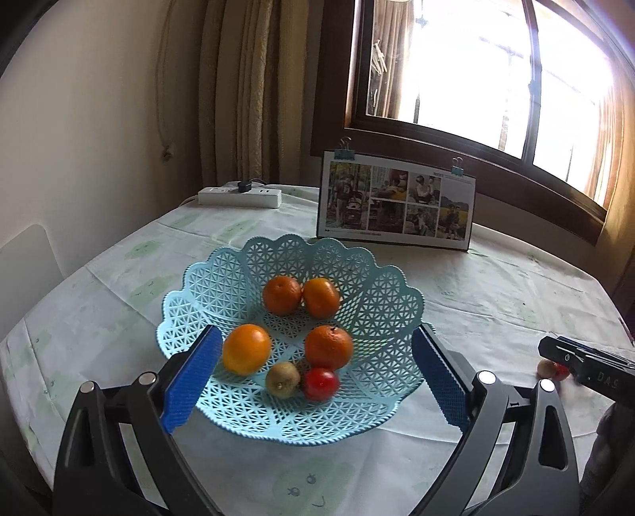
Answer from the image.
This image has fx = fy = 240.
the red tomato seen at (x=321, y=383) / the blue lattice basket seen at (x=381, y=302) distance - 10.6 cm
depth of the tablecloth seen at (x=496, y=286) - 31.2 cm
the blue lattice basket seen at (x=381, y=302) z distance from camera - 23.1 cm
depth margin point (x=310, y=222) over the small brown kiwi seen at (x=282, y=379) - 28.5 cm
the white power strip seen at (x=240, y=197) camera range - 48.1 cm
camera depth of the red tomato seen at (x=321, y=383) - 15.6 cm
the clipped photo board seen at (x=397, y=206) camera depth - 38.2 cm
